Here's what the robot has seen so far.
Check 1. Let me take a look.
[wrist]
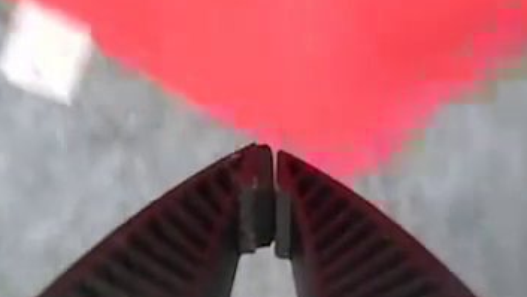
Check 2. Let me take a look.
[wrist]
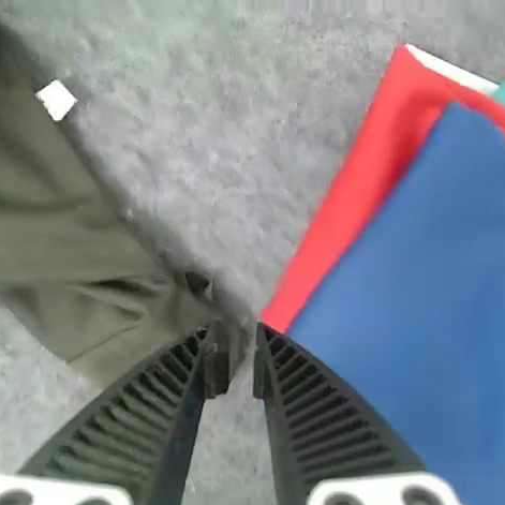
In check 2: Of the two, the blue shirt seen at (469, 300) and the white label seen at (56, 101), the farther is the white label.
